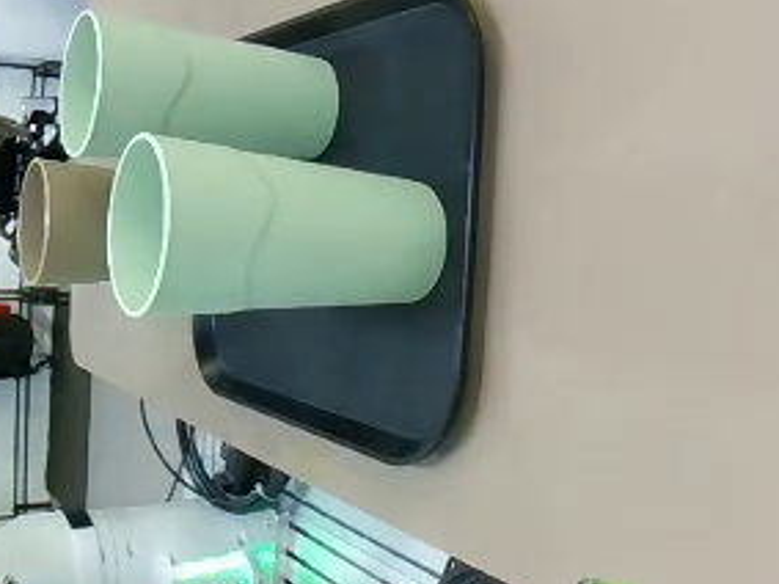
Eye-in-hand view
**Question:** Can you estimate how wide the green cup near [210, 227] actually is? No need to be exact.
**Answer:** 7 centimeters.

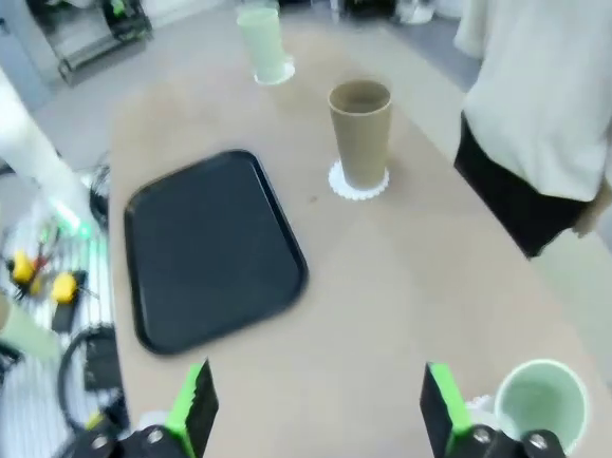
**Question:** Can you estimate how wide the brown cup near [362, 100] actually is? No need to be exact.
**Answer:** 7 centimeters.

